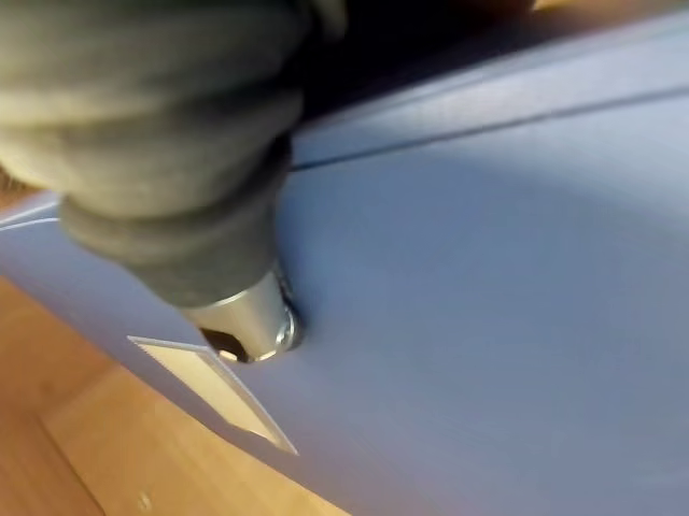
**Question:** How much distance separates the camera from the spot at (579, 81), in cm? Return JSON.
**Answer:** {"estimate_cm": 3.8}

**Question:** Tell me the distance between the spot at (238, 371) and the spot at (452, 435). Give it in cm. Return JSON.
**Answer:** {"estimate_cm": 9.4}

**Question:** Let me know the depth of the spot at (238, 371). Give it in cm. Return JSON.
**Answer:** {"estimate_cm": 15.0}

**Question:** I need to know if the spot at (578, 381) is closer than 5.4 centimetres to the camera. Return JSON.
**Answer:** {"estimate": false}

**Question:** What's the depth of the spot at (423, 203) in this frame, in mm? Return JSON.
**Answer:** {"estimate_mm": 57}

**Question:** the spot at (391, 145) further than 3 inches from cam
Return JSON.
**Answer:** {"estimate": false}

